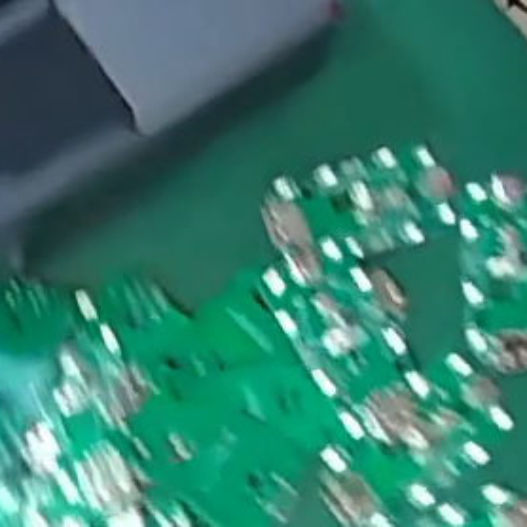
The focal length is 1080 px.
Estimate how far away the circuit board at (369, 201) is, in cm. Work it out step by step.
Edges: (265, 229), (454, 182)
True size ≈ 6.5 cm
Size in the image = √((454 − 265)² + (229 − 182)²) = 195 px
Depth = focal length × true size ÷ size in the image = 1080 × 6.5 ÷ 195 = 36.0 cm
